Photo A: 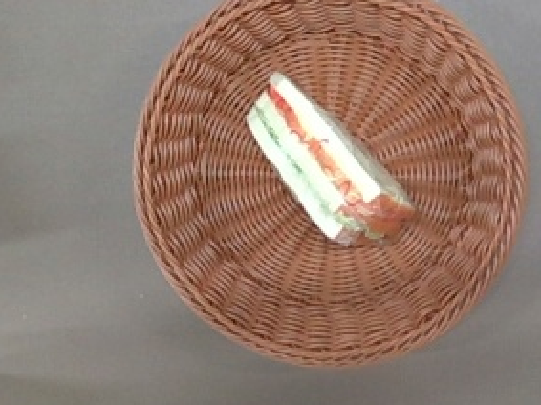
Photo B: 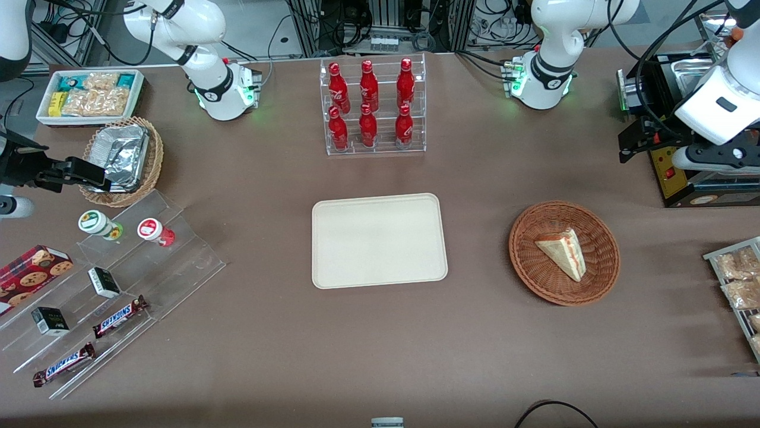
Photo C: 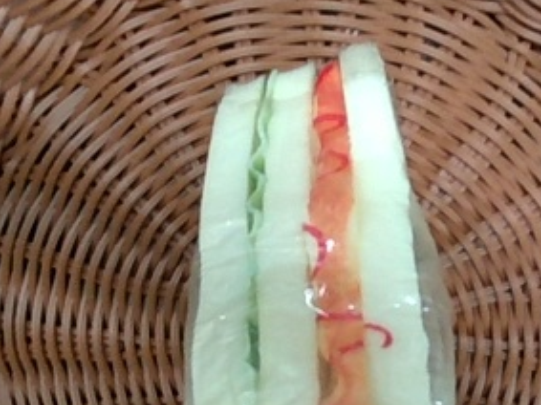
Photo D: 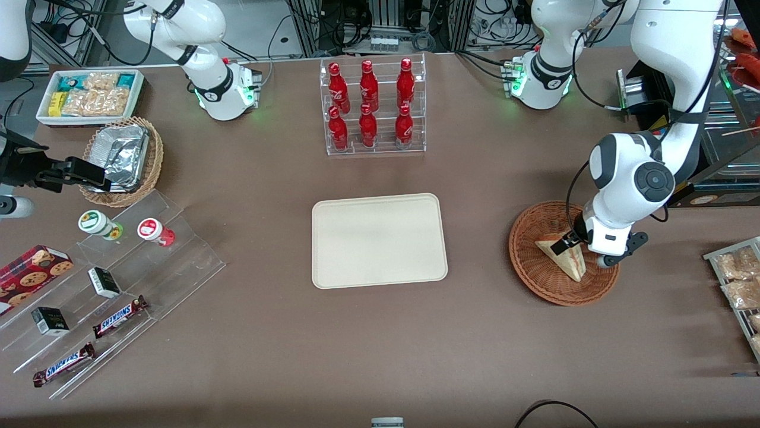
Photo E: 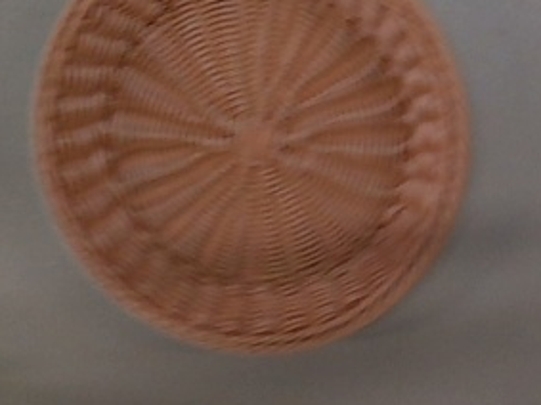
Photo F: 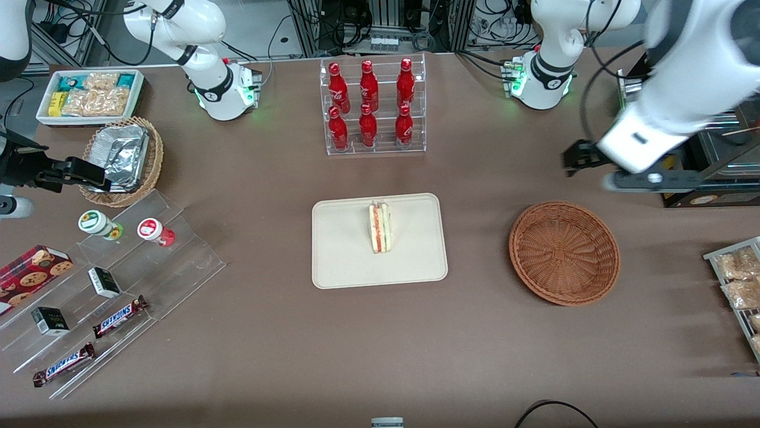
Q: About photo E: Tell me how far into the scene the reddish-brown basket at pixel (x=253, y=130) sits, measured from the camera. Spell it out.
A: Fifty-five centimetres
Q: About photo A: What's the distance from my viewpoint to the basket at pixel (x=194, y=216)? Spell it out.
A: Sixty-one centimetres
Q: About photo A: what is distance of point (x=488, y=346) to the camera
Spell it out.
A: Sixty-one centimetres
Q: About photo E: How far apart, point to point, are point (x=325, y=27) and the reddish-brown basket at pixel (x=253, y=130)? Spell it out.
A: Nine centimetres
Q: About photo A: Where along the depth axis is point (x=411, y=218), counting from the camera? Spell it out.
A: Fifty-nine centimetres
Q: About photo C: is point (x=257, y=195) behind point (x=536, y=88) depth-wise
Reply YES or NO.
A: NO
